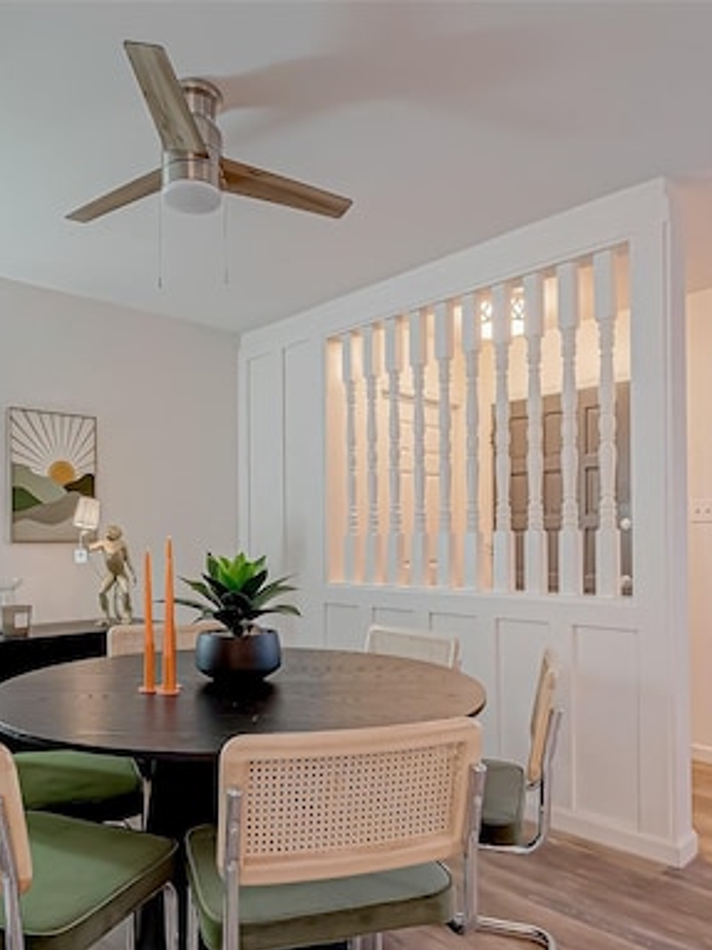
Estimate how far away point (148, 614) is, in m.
1.876
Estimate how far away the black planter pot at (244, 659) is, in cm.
192.0
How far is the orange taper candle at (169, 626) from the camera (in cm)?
183.8
